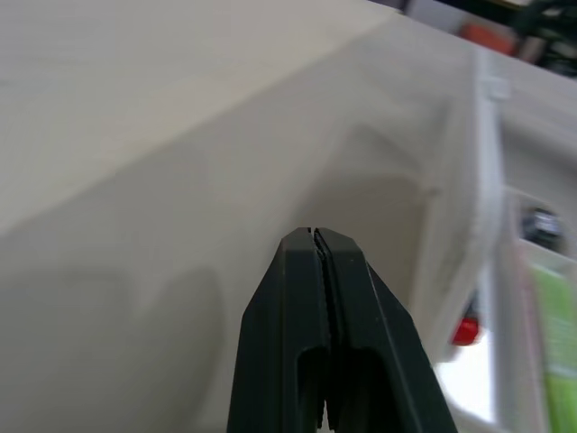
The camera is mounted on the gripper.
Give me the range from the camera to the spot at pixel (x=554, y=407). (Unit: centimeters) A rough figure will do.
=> ~16 centimeters
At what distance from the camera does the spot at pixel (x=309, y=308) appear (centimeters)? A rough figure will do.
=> ~6 centimeters
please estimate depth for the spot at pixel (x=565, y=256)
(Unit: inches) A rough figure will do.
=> ~9 inches
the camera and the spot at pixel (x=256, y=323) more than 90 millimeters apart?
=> nope
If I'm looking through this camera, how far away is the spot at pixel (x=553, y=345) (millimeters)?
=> ~178 millimeters
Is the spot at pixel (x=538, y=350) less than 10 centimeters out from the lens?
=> nope
